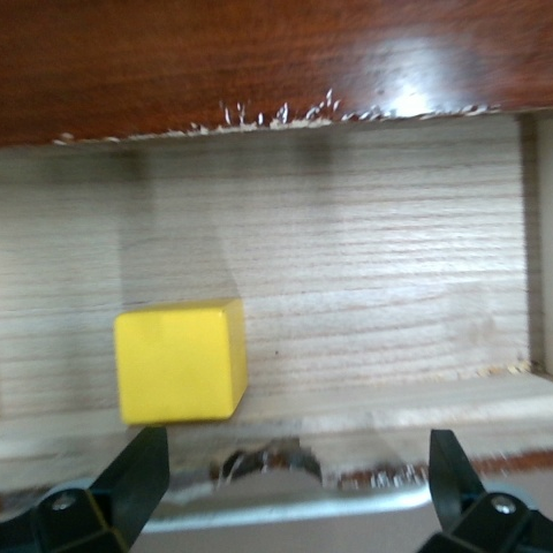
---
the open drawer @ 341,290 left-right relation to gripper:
right
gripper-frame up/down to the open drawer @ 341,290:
up by 1.7 inches
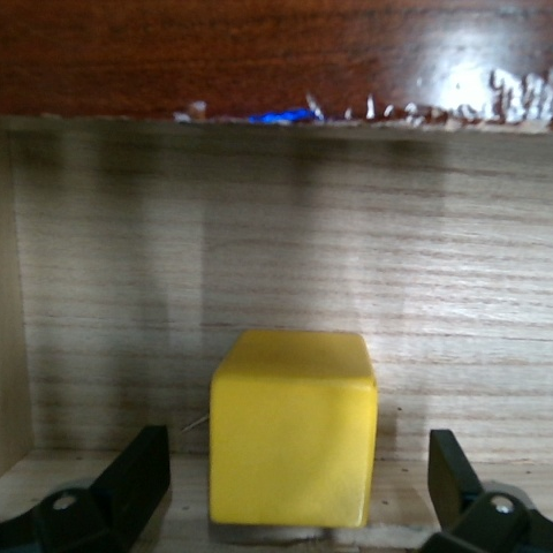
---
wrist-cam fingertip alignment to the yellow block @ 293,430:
left by 0.0 inches, up by 0.7 inches
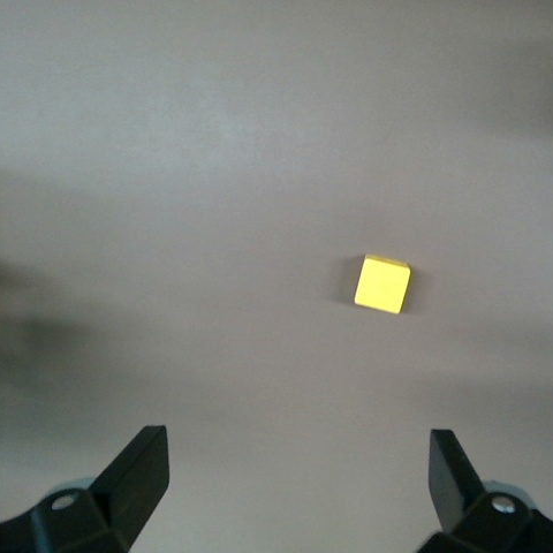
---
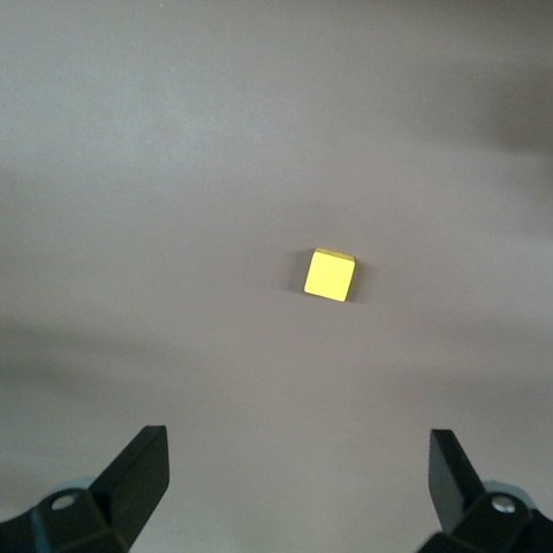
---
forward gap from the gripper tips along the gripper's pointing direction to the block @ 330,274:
14.3 inches
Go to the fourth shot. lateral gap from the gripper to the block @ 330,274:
right by 0.5 inches
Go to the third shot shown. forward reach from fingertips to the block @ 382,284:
12.2 inches
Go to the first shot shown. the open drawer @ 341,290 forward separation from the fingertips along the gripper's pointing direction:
3.4 inches
